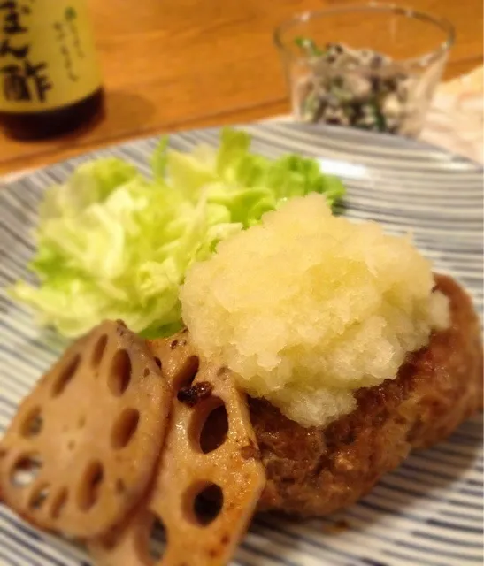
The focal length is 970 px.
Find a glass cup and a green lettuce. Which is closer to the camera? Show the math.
Glass cup: at (364, 65), depth ≈ 45.7 cm
Green lettuce: at (151, 229), depth ≈ 38.1 cm
Comparison: 38.1 < 45.7
Closer: green lettuce
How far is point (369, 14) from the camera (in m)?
0.51
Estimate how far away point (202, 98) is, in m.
0.52
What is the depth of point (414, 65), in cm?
45.1
